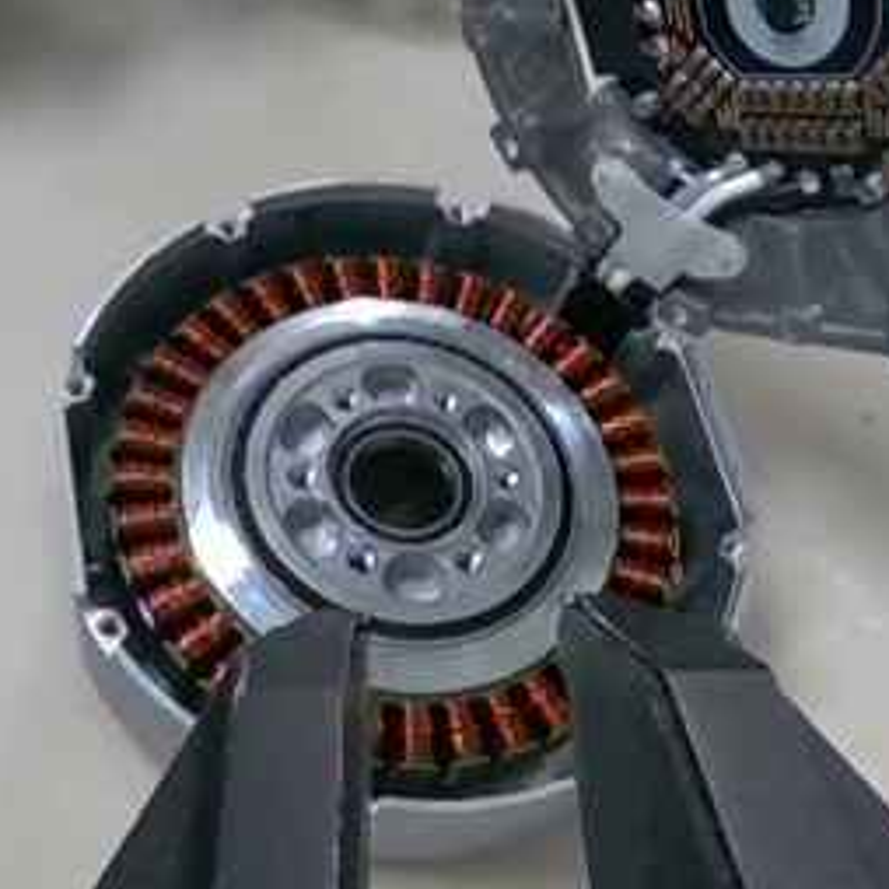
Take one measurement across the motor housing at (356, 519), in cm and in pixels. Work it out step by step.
Actual size ≈ 8.8 cm
Edges: (75, 519), (747, 519)
Apparent size = 747 − 75 = 672 px
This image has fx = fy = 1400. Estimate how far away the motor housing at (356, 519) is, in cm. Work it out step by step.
Distance from the camera = focal length × actual size / apparent size = 1400 × 8.8 / 672 = 18.3 cm
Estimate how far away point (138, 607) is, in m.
0.17
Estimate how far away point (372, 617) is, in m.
0.17
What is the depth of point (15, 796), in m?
0.18
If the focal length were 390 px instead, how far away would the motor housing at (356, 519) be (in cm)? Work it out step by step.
Distance from the camera = focal length × actual size / apparent size = 390 × 8.8 / 672 = 5.1 cm
